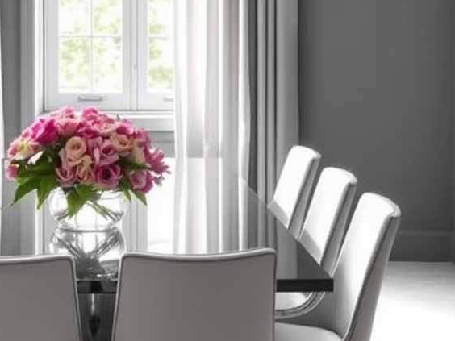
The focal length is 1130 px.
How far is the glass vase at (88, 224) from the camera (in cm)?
306.1
